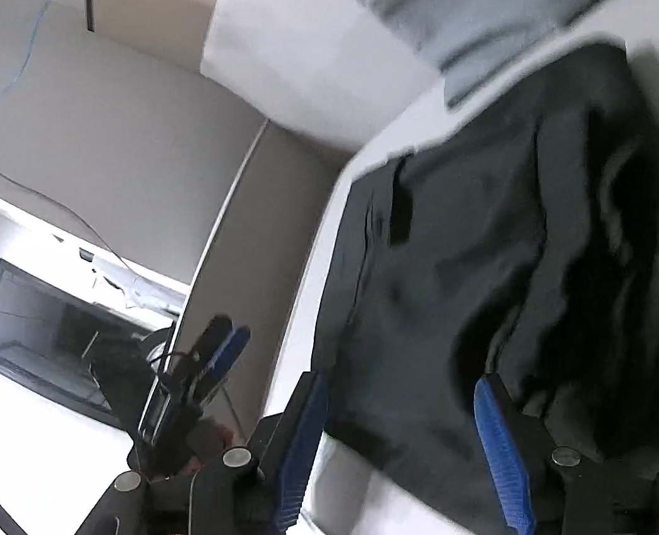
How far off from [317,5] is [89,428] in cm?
288.4

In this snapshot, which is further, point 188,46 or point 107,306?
point 107,306

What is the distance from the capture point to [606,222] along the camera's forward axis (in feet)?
0.430

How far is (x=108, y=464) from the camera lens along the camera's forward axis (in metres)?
1.973

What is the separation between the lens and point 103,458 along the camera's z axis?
6.557 feet

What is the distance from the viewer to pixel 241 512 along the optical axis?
2.60 inches

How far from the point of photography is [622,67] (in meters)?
0.159

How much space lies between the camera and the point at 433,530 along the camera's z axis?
0.179 metres

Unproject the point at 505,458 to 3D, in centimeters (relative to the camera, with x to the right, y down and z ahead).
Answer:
(4.0, 4.5, 7.6)

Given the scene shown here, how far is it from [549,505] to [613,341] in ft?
0.308

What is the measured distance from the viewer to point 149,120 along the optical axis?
2.993 feet

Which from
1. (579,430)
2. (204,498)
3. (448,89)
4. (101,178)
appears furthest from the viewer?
(101,178)

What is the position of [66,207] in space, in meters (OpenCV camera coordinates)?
(-0.670, -0.155, 0.799)

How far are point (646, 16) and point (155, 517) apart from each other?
38.0cm

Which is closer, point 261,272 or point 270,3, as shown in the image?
point 270,3

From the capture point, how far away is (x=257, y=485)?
74 mm

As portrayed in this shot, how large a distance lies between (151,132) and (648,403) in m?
1.087

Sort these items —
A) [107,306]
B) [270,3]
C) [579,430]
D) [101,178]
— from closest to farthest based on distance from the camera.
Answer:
[579,430], [270,3], [101,178], [107,306]

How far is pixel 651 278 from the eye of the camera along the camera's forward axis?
0.117 m

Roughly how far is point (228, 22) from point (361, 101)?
0.292m

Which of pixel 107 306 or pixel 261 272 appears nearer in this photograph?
pixel 261 272

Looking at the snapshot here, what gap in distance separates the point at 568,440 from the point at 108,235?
97.0 centimetres

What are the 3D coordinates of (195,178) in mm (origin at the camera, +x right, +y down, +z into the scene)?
(-349, -226, 935)
